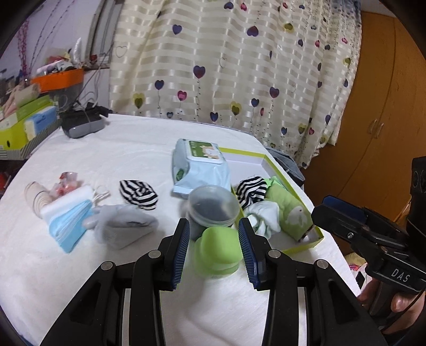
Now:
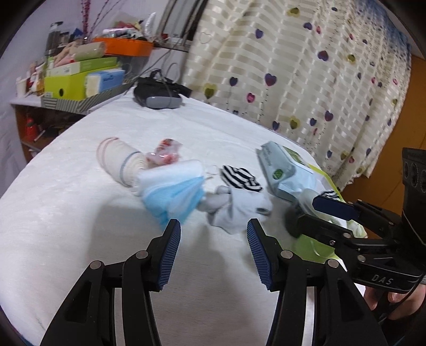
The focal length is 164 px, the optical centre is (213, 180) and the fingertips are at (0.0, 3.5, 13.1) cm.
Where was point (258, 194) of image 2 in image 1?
[127, 208]
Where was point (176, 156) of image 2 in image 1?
[69, 186]
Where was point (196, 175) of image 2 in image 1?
[83, 199]
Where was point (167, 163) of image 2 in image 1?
[61, 195]
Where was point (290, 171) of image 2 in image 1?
[187, 169]
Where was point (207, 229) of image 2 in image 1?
[97, 246]
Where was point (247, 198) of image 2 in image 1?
[113, 215]
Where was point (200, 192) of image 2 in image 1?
[87, 214]
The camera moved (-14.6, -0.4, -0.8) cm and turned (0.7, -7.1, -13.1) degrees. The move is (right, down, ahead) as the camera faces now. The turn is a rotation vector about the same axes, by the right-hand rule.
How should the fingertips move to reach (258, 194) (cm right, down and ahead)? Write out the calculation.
In image 1: (127, 208)
Lens distortion: too large to triangulate
Estimated depth ≈ 19.7 cm
Right of the camera ≈ 5.6 cm
Down from the camera ≈ 1.8 cm
Offset = (right, down, depth) − fingertips = (5.6, 1.8, 19.7) − (0.0, 3.5, 13.1) = (5.6, -1.7, 6.6) cm
Between the fingers? no
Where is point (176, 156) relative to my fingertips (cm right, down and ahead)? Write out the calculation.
In image 1: (69, 186)
Lens distortion: too large to triangulate
Estimated depth ≈ 21.9 cm
Right of the camera = (x − centre x) × depth / focal length = (176 − 213) × 21.9 / 164 = -4.9 cm
Down from the camera = (y − centre y) × depth / focal length = (156 − 180) × 21.9 / 164 = -3.2 cm
Offset = (right, down, depth) − fingertips = (-4.9, -3.2, 21.9) − (0.0, 3.5, 13.1) = (-4.9, -6.7, 8.8) cm
Between the fingers? no
